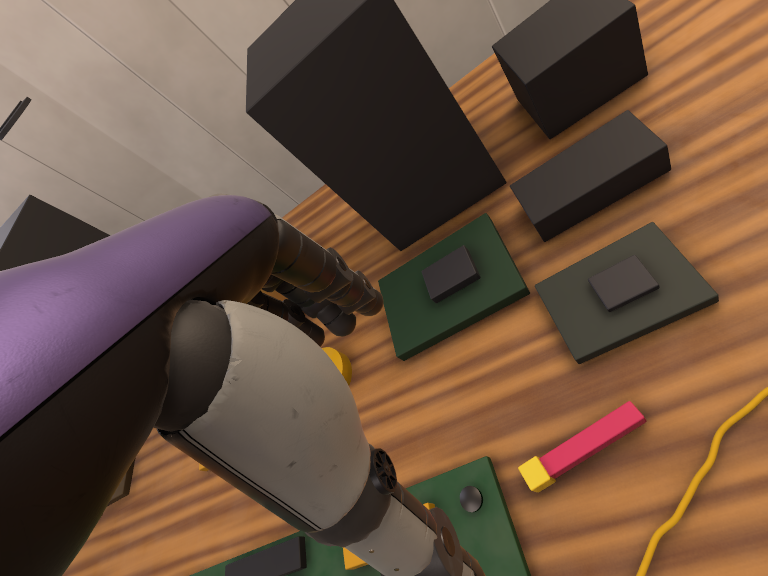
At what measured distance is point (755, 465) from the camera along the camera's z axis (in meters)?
0.392

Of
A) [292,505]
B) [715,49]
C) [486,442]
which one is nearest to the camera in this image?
[292,505]

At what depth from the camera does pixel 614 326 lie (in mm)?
498

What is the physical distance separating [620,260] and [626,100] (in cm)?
28.7

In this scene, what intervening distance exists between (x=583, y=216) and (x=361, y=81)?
35.0 cm

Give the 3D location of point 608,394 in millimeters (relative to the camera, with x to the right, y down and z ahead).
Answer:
(256, 122, 487)

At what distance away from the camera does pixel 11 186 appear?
1.839m

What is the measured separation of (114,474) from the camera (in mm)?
92

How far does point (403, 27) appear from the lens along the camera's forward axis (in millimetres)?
500

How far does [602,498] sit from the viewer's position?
44.8 cm

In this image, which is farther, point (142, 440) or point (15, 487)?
point (142, 440)

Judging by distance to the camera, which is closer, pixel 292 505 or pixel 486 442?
pixel 292 505

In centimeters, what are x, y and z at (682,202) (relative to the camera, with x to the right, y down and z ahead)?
(37.3, -10.7, 53.3)

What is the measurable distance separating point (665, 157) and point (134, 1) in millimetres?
1695

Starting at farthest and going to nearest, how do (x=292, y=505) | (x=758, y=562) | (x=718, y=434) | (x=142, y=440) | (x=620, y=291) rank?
(x=620, y=291) → (x=718, y=434) → (x=758, y=562) → (x=292, y=505) → (x=142, y=440)

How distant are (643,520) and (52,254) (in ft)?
3.185

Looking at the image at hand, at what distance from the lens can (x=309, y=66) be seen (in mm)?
513

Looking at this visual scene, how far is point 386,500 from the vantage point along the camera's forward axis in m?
0.160

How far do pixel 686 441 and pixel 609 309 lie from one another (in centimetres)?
15.3

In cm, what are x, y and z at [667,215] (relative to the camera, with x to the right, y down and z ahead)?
(35.6, -9.1, 53.7)

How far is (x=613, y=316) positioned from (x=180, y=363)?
50.8 cm

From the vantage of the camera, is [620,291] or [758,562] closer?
[758,562]

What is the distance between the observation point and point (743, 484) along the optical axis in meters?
0.391
